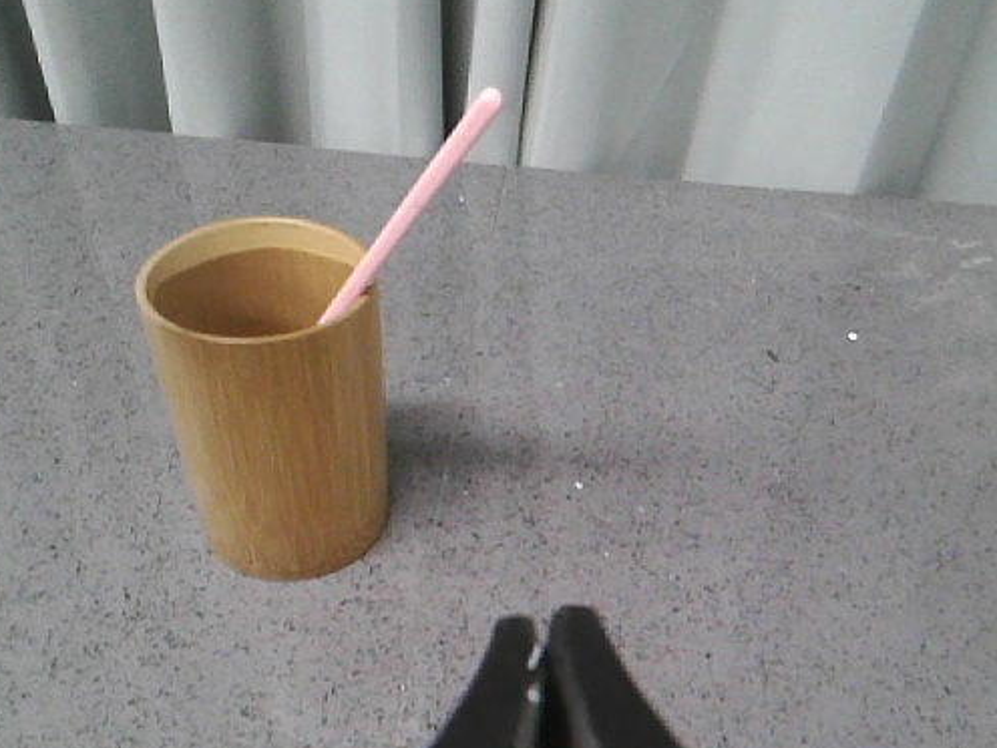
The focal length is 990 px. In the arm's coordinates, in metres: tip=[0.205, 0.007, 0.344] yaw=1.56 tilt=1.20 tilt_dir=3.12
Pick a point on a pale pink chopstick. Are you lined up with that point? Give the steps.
Pale pink chopstick: pixel (485, 107)
Going straight down, the gripper lands: below the picture
Offset right in the picture: about -0.019 m
Offset up in the picture: about 0.216 m
Picture right, in the arm's axes = (cos(yaw), sin(yaw)) = (cos(1.56), sin(1.56)) = (0.011, 1.000)
Picture up, in the arm's axes = (-sin(yaw), cos(yaw)) = (-1.000, 0.011)
Move = offset right * picture right + offset up * picture up = -0.019 * (0.011, 1.000) + 0.216 * (-1.000, 0.011) = (-0.216, -0.017) m
New position = tip + move = (0.205, 0.007) + (-0.216, -0.017) = (-0.011, -0.010) m
Distance to move = sqrt((-0.216)^2 + (-0.017)^2) = 0.217 m
Lined up (within 0.02 m)? 0.217 >= 0.02, so no
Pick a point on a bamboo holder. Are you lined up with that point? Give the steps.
Bamboo holder: pixel (276, 399)
Going straight down, the gripper lands: below the picture
Offset right in the picture: about -0.096 m
Offset up in the picture: about 0.196 m
Picture right, in the arm's axes = (cos(yaw), sin(yaw)) = (cos(1.56), sin(1.56)) = (0.011, 1.000)
Picture up, in the arm's axes = (-sin(yaw), cos(yaw)) = (-1.000, 0.011)
Move = offset right * picture right + offset up * picture up = -0.096 * (0.011, 1.000) + 0.196 * (-1.000, 0.011) = (-0.197, -0.094) m
New position = tip + move = (0.205, 0.007) + (-0.197, -0.094) = (0.008, -0.087) m
Distance to move = sqrt((-0.197)^2 + (-0.094)^2) = 0.218 m
Lined up (within 0.02 m)? 0.218 >= 0.02, so no
